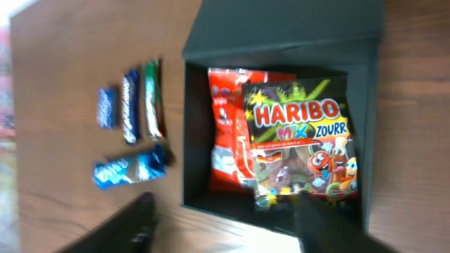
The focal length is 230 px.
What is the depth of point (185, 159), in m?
0.277
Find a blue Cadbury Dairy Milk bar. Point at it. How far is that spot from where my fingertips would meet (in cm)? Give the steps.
Where the fingertips would meet: pixel (222, 209), depth ≈ 9.5 cm
Blue Cadbury Dairy Milk bar: pixel (130, 88), depth ≈ 40.9 cm
Forward = object depth − fingertip depth = 40.9 − 9.5 = 31.4 cm
Right of the fingertips ≈ -16.6 cm
Down from the fingertips ≈ -10.0 cm
Total distance = √(forward² + right² + down²) = √(31.4² + (-16.6)² + (-10.0)²) = 36.9 cm
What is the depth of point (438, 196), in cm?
22.5
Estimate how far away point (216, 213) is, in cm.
26.6
